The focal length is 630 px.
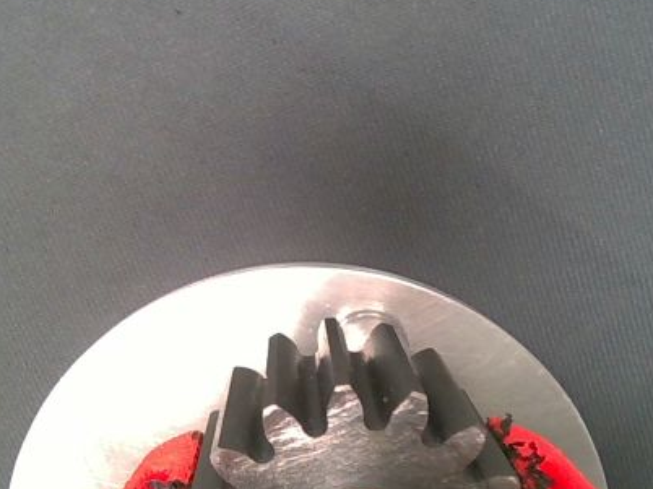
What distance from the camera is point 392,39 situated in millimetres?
128

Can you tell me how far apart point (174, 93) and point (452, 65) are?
0.186ft

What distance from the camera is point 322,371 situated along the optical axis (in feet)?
0.263

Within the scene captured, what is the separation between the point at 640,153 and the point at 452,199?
0.133 ft

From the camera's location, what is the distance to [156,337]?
128 millimetres

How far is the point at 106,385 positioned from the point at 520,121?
10.3 cm

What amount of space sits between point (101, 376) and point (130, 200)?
0.124 ft

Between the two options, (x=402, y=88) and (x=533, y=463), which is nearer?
(x=533, y=463)

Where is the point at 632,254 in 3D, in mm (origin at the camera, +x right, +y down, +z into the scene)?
(66, 2, 139)

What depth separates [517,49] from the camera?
0.130m

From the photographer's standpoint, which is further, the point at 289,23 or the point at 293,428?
the point at 289,23

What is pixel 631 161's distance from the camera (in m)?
0.135

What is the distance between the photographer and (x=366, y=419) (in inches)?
2.84

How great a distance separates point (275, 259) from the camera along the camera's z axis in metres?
0.133

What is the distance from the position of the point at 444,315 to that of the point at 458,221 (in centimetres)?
2.0

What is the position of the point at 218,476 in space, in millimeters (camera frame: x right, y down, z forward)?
(-13, 29, 75)

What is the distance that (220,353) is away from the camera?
129mm

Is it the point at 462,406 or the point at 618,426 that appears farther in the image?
the point at 618,426

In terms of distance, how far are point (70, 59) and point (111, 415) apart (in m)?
0.074

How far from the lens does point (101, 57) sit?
0.124m

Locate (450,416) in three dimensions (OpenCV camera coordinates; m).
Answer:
(0.015, 0.021, 0.076)
